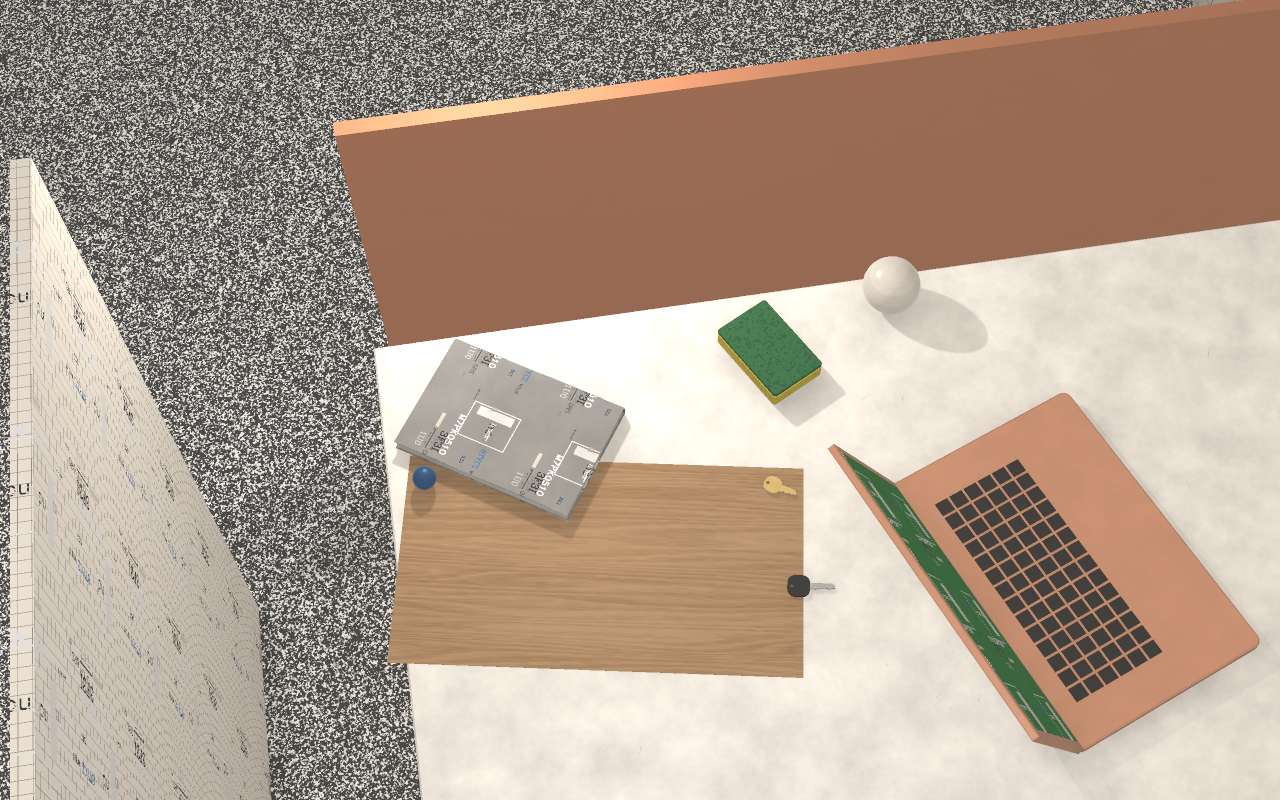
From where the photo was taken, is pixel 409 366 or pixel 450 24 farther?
pixel 450 24

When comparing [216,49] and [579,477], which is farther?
[216,49]

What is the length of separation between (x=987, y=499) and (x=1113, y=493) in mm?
140

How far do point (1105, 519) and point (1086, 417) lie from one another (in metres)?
0.127

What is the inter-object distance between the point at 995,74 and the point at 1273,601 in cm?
71.9

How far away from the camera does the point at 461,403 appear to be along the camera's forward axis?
83.96 inches

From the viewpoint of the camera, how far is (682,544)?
2.064m

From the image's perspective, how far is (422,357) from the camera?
2180mm

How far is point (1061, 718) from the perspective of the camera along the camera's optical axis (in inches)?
76.76

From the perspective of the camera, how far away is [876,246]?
2.610 m

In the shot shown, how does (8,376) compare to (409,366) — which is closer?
(409,366)

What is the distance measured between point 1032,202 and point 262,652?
1286 mm

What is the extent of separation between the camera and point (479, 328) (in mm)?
2634

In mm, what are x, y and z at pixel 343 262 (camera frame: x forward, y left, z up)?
(3096, 489, 227)

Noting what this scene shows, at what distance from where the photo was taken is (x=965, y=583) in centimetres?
202.3

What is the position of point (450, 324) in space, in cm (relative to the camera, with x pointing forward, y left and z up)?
(261.2, 26.3, 10.5)

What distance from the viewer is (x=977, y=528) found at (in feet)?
6.743

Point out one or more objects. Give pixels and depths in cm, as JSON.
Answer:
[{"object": "book", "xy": [510, 428], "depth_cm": 211.7}, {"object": "key", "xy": [804, 586], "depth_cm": 203.6}]
